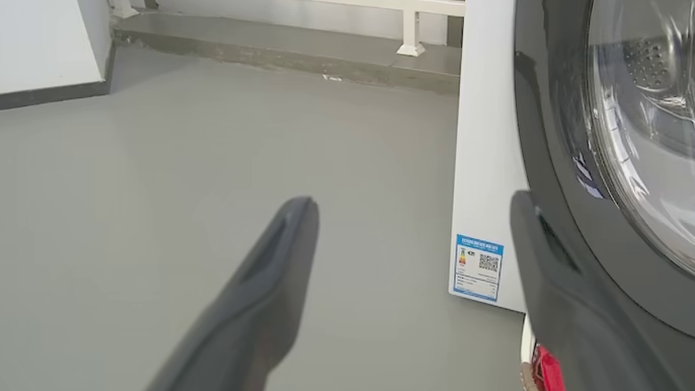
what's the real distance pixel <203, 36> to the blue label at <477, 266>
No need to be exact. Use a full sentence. Taking depth into account, pixel <203, 36> and the blue label at <477, 266> are 1235 mm apart.
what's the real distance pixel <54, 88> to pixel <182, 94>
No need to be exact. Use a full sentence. Taking depth into account, pixel <54, 88> and pixel <182, 94> are 306 mm apart.
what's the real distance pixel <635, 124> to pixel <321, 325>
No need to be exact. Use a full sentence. Taking depth into account, pixel <635, 124> and pixel <321, 325> are 477 mm apart.
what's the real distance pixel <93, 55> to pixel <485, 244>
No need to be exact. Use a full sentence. Taking depth into account, pixel <93, 55> and pixel <485, 244> are 1149 mm apart.
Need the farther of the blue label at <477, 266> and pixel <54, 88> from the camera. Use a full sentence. Of the blue label at <477, 266> and pixel <54, 88>, the one farther from the camera is pixel <54, 88>.
